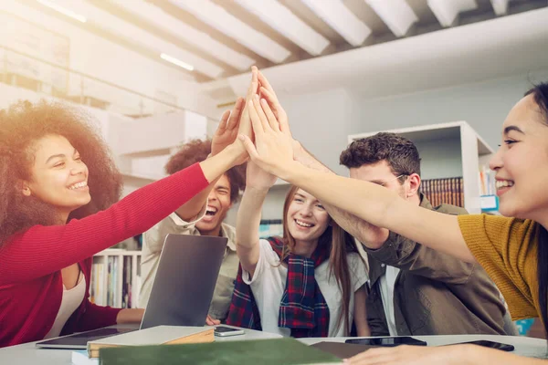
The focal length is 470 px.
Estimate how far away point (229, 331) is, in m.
1.105
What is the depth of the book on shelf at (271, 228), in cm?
378.5
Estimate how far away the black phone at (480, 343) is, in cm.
96.4
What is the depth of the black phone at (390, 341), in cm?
100.0
